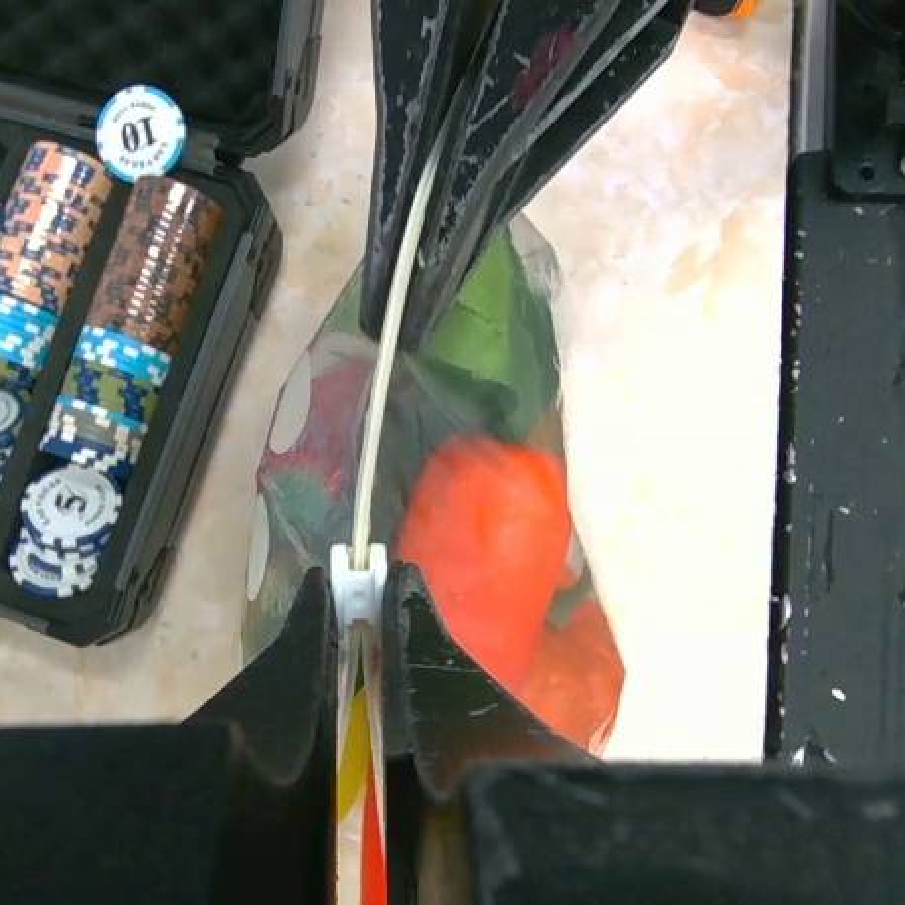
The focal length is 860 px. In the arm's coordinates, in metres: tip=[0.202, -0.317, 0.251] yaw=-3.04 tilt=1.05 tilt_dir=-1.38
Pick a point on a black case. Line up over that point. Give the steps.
Black case: pixel (230, 54)
Where the gripper would land: (442, 610)
Offset right in the picture ≈ -0.085 m
Offset up in the picture ≈ 0.232 m
Picture right, in the arm's axes = (cos(yaw), sin(yaw)) = (cos(-3.04), sin(-3.04)) = (-0.995, -0.101)
Picture up, in the arm's axes = (-sin(yaw), cos(yaw)) = (0.101, -0.995)
Move = offset right × picture right + offset up × picture up = -0.085 × (-0.995, -0.101) + 0.232 × (0.101, -0.995) = (0.108, -0.222) m
Goal = tip + move = (0.202, -0.317) + (0.108, -0.222) = (0.310, -0.539) m
Length of the move = √(0.108² + (-0.222)²) = 0.247 m
Lined up before the move (within 0.02 m)? 0.247 ≥ 0.02, so no
